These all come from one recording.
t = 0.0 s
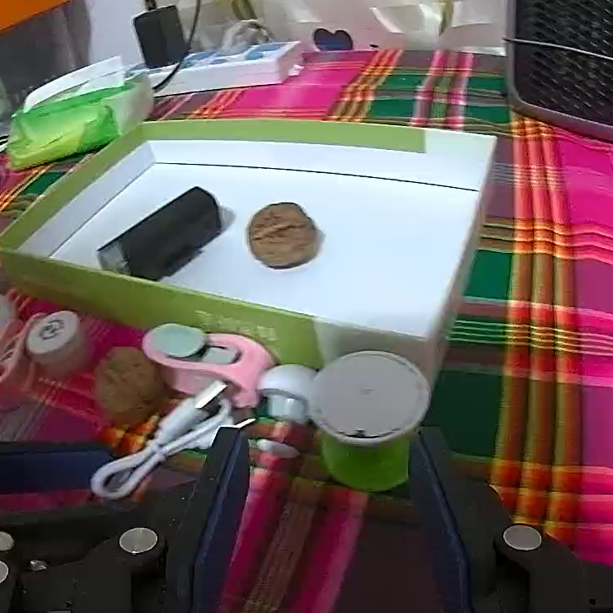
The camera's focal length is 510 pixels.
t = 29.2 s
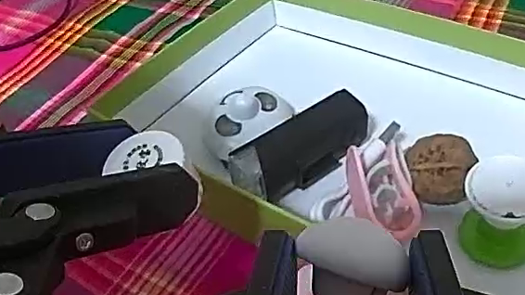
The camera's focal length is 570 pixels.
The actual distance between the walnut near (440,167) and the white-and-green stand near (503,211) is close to 4 cm.
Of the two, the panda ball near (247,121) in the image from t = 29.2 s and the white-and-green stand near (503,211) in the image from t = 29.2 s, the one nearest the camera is the white-and-green stand.
